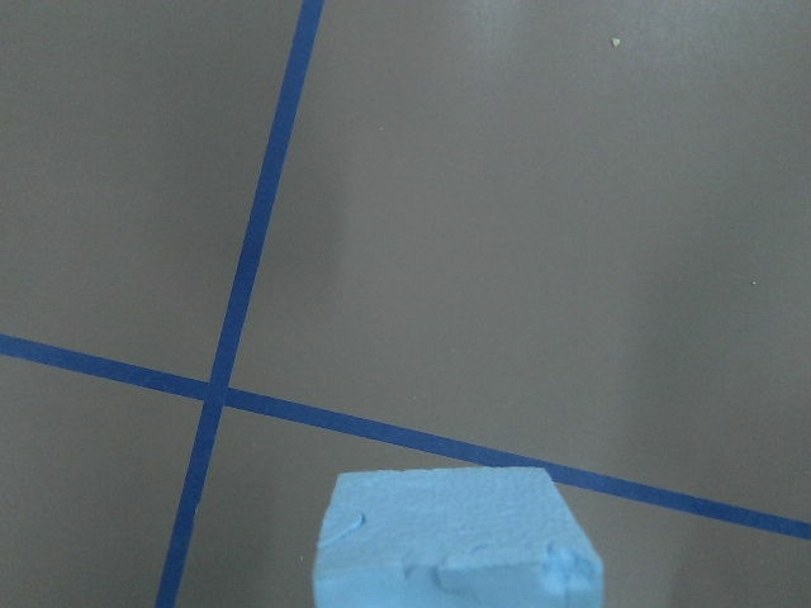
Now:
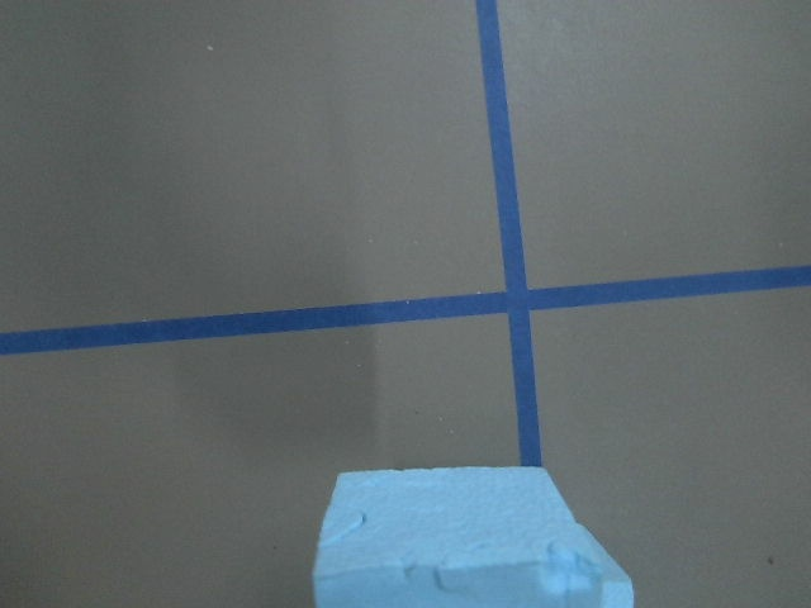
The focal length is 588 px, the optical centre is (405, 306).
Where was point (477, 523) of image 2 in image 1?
moved
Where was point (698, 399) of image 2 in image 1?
out of view
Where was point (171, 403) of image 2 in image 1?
[621, 549]
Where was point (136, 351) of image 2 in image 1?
[610, 503]
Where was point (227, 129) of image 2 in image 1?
[738, 357]
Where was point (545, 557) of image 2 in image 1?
moved
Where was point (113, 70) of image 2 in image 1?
[673, 281]
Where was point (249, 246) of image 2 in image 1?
[719, 451]
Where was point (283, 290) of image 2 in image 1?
[730, 491]
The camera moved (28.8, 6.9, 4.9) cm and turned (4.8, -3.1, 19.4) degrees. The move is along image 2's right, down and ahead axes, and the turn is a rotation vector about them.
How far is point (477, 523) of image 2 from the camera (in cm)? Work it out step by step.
Same point in image 1: it moved, so can't triangulate
Estimated depth ≈ 15.2 cm
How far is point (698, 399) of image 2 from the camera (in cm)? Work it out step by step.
Same point in image 1: out of view, so can't triangulate
Estimated depth ≈ 27.8 cm
